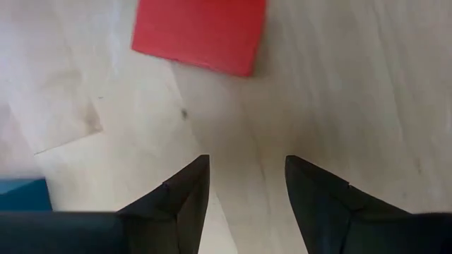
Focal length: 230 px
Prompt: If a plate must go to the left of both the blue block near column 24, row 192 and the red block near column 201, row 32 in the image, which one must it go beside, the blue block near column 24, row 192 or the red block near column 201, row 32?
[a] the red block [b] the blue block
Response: [b]

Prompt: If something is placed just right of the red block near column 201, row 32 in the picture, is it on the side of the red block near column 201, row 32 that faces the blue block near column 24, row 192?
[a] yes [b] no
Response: [b]

